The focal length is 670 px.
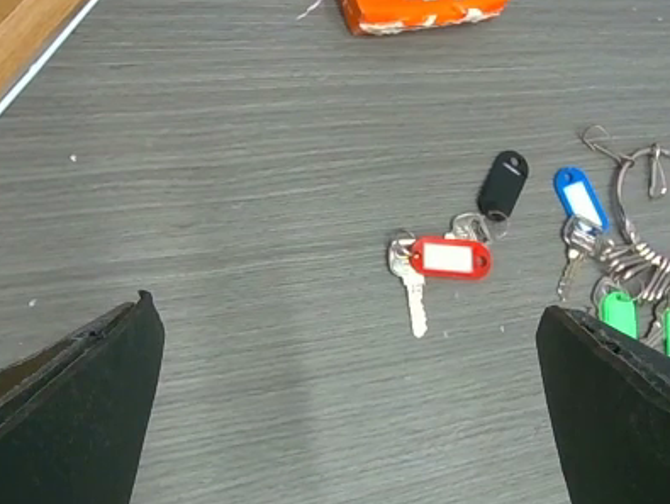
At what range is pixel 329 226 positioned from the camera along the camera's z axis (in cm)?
35.4

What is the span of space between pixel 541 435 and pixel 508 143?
6.68 inches

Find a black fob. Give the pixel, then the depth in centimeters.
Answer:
[501,185], 38.2 centimeters

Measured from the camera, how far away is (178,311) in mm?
324

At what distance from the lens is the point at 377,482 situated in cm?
32.6

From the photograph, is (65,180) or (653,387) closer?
(653,387)

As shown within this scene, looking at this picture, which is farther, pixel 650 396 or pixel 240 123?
pixel 240 123

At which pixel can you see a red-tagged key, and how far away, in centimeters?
(441, 258), 35.9 centimeters

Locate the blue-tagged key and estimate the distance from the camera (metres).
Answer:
[579, 192], 0.396 metres

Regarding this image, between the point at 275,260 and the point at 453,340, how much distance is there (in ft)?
0.34

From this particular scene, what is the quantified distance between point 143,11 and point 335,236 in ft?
0.52

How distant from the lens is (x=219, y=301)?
33.0 cm

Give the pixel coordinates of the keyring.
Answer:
(669,192)

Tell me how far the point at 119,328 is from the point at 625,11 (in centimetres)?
44.1

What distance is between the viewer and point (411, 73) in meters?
0.39

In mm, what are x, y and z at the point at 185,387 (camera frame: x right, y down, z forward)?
(-69, 63, 316)

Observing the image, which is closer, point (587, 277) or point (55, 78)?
point (55, 78)

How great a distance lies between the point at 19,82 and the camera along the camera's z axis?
33.0 centimetres

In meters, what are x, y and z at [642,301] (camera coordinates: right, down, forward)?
(0.184, 0.029, 0.389)

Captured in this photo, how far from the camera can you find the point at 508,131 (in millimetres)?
398

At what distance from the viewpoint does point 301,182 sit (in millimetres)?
356
